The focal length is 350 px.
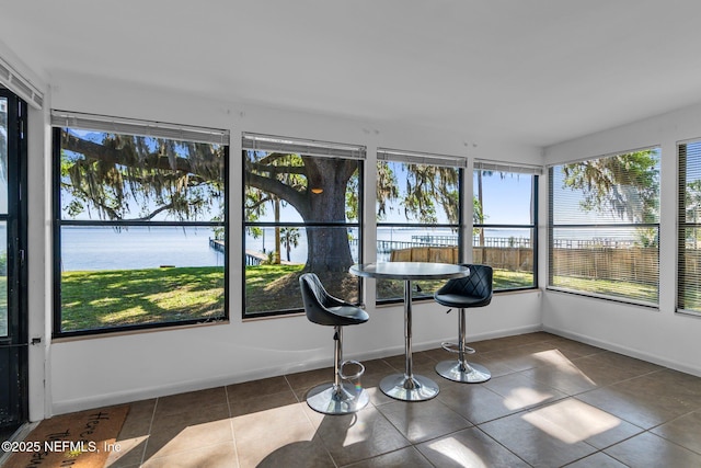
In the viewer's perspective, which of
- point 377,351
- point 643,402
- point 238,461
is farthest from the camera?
point 377,351

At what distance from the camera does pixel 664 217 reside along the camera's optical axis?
3.41m

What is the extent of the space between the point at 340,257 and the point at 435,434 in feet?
6.07

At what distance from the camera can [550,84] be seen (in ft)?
8.94

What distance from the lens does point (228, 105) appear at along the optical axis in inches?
120

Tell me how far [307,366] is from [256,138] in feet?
7.18

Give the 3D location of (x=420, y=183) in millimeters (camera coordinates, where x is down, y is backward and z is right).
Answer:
(-579, -4016, 800)

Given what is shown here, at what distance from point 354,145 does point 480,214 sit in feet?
6.06

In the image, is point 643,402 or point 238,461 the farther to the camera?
point 643,402

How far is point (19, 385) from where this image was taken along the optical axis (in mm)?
2371

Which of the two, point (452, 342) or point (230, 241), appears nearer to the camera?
point (230, 241)

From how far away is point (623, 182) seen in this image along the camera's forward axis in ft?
12.5

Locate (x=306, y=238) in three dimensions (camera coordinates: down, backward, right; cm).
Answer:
(4, -349, -44)

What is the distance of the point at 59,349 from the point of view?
2.59 meters

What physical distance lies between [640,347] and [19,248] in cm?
549

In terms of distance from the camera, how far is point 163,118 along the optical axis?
284 centimetres

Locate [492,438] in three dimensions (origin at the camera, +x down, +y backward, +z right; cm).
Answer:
(130, -222, 90)

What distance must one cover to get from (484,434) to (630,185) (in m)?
3.17

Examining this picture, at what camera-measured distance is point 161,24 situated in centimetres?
194

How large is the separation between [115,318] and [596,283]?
16.3 ft

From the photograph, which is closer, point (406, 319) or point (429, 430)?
point (429, 430)

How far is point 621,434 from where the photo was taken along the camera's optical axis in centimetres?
225

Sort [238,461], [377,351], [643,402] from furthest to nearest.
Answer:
[377,351] > [643,402] > [238,461]
